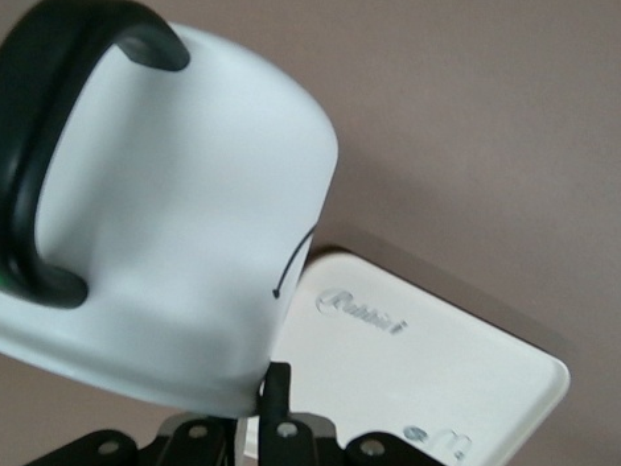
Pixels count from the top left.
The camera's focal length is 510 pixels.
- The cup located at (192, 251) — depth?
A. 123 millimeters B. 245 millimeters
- A
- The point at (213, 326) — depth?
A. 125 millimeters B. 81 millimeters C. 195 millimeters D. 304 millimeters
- A
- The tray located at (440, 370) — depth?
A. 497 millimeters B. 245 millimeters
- A
